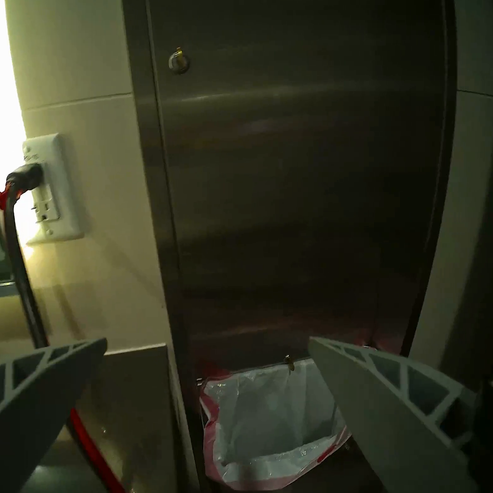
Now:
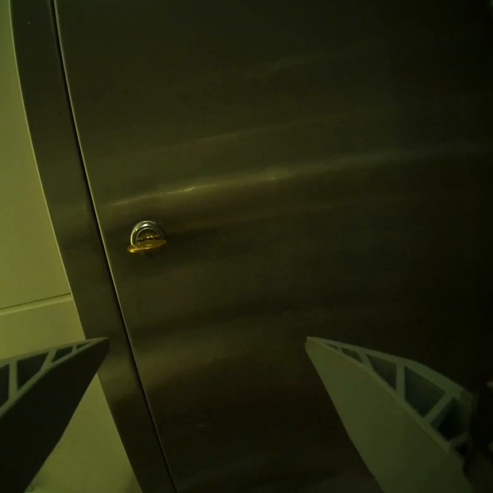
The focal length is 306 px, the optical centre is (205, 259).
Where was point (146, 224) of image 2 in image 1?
[181, 52]
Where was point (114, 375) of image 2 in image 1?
[148, 149]
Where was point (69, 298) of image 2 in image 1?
[130, 96]
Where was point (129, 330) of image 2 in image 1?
[160, 119]
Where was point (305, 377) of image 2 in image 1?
[265, 175]
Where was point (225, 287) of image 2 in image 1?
[219, 100]
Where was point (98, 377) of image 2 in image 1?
[138, 150]
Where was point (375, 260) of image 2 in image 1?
[316, 102]
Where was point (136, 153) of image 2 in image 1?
[176, 13]
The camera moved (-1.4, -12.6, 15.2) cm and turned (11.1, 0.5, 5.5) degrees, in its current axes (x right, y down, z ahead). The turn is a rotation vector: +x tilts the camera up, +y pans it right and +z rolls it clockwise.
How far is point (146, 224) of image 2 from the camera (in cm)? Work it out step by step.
In image 1: (181, 52)
Lens distortion: too large to triangulate
Depth by eye ≈ 17.9 cm
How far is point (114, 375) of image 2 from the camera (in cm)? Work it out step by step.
In image 1: (148, 149)
Lens distortion: small
Corrected for the turn = (148, 149) rotated by (-11.1, -0.5, -5.5) degrees = (141, 218)
Disparity in y = 218 − 375 = -157 px
Pixels from centre = 218 − 259 = -41 px
Depth = (focal length × move down − pixels from centre × move ahead) ÷ disparity = (306 × (-12.6) − (-41) × 15.2) ÷ (-157) = (-3855.6 − (-623.2)) ÷ (-157) = -3232.4 ÷ (-157) = 20.6 cm
